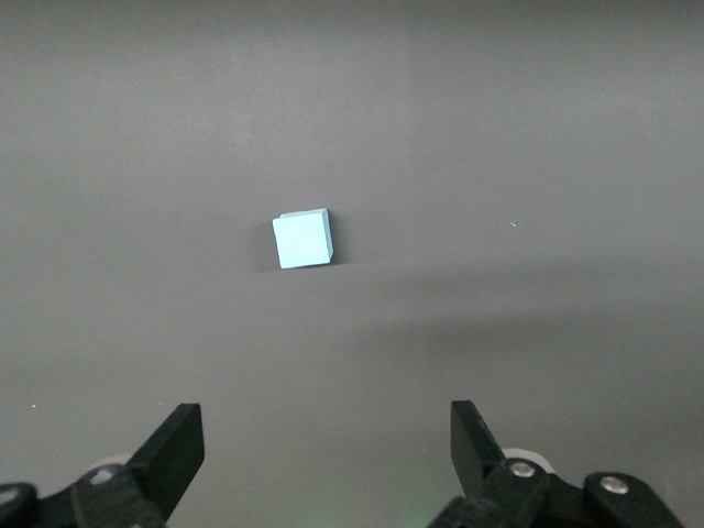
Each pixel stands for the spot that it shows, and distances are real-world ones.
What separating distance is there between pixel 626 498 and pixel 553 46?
1.793 ft

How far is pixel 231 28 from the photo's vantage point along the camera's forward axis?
50.5 centimetres

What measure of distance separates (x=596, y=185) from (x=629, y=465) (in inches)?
16.28

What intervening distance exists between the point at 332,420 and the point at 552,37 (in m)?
0.570

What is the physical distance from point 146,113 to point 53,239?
21.2cm

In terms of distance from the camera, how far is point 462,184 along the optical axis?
1.766ft

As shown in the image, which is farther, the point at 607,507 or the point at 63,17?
the point at 63,17

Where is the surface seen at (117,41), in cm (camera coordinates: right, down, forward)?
(-28.8, -27.5, 51.0)

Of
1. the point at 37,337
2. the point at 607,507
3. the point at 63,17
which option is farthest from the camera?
the point at 37,337

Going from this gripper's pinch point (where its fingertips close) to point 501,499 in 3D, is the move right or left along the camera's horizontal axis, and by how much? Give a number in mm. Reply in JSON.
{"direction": "right", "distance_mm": 43}

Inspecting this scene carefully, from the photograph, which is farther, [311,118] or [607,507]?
[311,118]

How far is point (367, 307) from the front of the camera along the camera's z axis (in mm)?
575

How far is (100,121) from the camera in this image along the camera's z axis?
53.0 cm

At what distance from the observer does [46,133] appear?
0.534 meters

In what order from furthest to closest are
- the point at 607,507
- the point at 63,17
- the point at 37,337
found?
the point at 37,337, the point at 63,17, the point at 607,507

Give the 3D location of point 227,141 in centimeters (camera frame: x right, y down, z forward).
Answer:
(-16.1, -16.0, 53.3)

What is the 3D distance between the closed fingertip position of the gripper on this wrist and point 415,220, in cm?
41.4

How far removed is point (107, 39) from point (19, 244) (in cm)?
29.3

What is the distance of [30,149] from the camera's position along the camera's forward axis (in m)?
0.538

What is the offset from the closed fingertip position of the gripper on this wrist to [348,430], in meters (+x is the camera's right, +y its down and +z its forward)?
(0.000, 0.171, 0.449)

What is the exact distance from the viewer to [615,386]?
0.592 metres

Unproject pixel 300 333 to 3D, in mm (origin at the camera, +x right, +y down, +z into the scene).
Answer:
(-75, 89, 584)

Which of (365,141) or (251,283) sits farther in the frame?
(251,283)

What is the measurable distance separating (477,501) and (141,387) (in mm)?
626

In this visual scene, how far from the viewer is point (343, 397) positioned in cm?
60.3

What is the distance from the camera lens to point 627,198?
1.765 ft

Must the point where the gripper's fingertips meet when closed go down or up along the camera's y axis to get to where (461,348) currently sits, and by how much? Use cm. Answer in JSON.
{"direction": "down", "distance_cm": 4.7}
